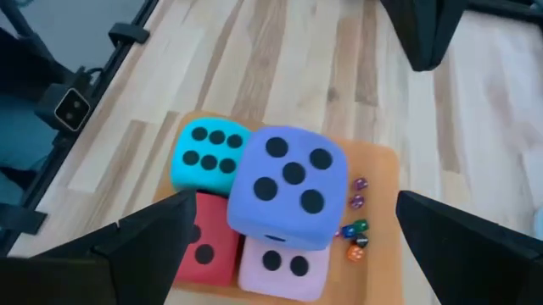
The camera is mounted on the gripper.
The remaining forward travel before the fingers are even with the purple die at [288, 186] is 7.4 centimeters.
